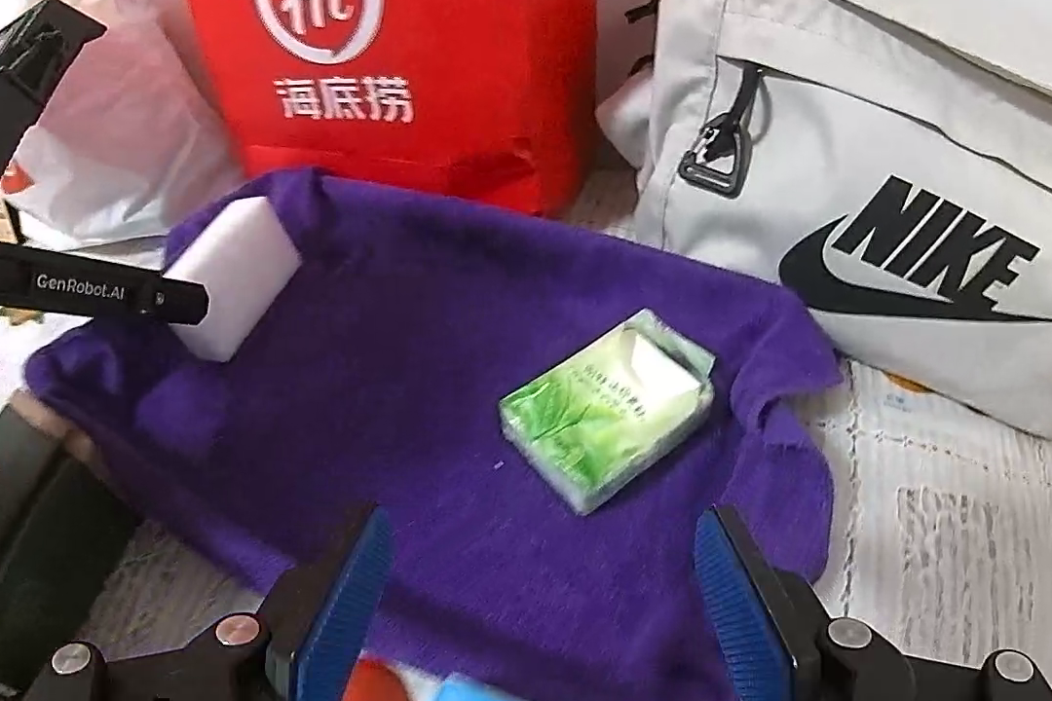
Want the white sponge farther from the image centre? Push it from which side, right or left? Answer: right
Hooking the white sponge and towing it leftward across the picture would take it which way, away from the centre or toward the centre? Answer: away from the centre
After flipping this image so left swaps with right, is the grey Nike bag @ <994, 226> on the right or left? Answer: left
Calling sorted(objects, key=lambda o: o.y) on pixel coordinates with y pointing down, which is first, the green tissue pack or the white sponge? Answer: the white sponge
